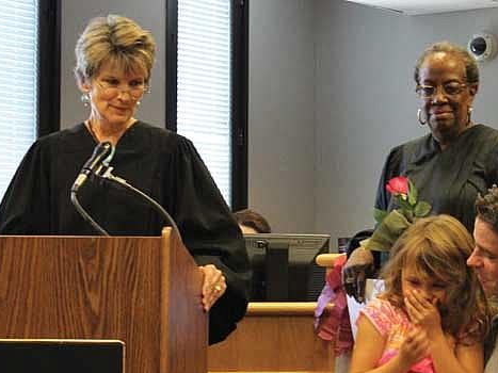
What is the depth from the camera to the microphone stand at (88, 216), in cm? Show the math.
Edge pixels: (71, 192), (106, 236)
Physical span parallel to the image plane ≈ 10.6 cm
Span in pixels = sqrt((106 - 71)^2 + (236 - 192)^2) = 56 px
Focal length ≈ 1210 px
Distance = focal length * physical span / span in pixels = 1210 * 10.6 / 56 = 229.0 cm
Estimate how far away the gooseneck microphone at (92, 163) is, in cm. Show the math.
Edge pixels: (108, 142), (76, 191)
Physical span parallel to the image plane ≈ 11.6 cm
Span in pixels = sqrt((108 - 76)^2 + (191 - 142)^2) = 59 px
Distance = focal length * physical span / span in pixels = 1210 * 11.6 / 59 = 237.9 cm
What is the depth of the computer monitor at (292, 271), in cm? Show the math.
Edge pixels: (244, 237), (330, 237)
Physical span parallel to the image plane ≈ 32.2 cm
Span in pixels = 330 - 244 = 86 px
Distance = focal length * physical span / span in pixels = 1210 * 32.2 / 86 = 453.0 cm
